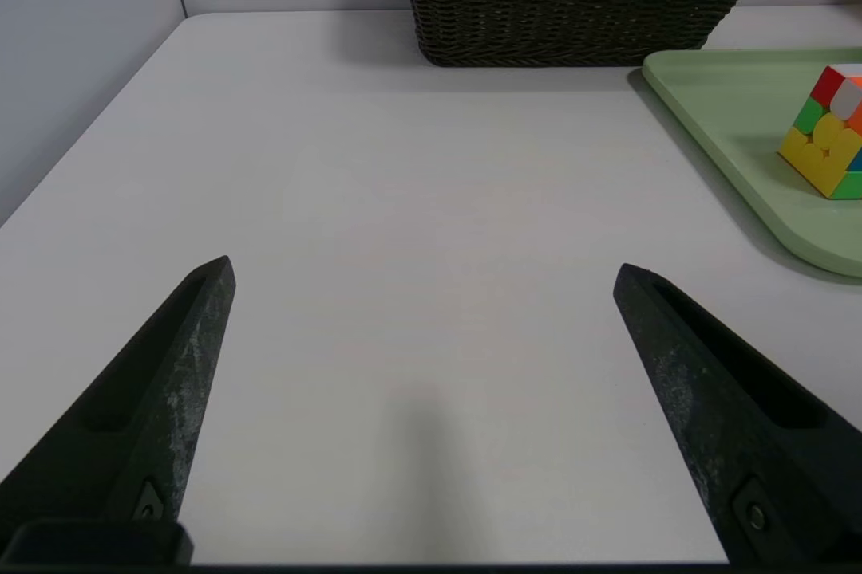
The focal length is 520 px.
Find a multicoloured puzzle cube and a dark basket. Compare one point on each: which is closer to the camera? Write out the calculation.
Multicoloured puzzle cube: at (836, 148), depth ≈ 28.4 cm
Dark basket: at (475, 33), depth ≈ 40.9 cm
Comparison: 28.4 < 40.9
Closer to the camera: multicoloured puzzle cube
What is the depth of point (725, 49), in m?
0.46
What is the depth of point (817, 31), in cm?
48.7
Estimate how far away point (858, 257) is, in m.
0.26
